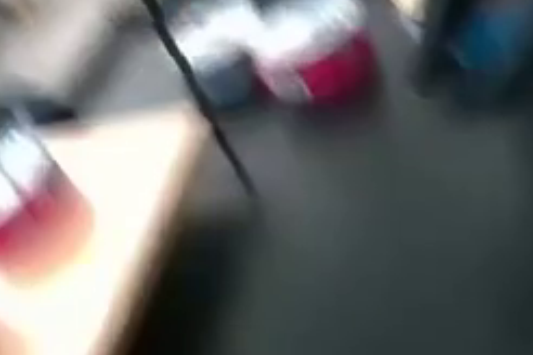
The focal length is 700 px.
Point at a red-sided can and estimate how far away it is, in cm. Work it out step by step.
Location: (315, 53)
Opposite edges: (257, 56), (367, 32)
Apparent span = √((367 − 257)² + (56 − 32)²) = 113 px
Physical span ≈ 8.0 cm
Depth = focal length × physical span / apparent span = 700 × 8.0 / 113 = 49.6 cm
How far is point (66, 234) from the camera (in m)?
0.45
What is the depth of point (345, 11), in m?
0.51
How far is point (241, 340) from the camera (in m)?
0.38
